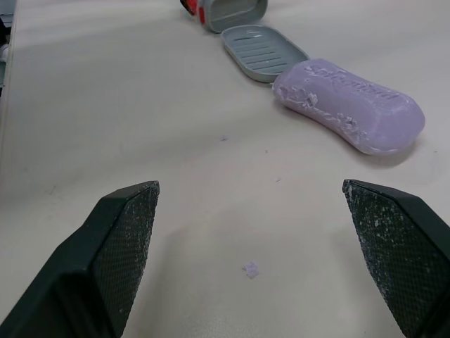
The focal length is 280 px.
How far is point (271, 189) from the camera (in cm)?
14.0
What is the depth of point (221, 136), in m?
0.17
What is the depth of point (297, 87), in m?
0.17
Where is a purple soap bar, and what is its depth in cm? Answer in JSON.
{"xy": [378, 119], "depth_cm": 14.2}
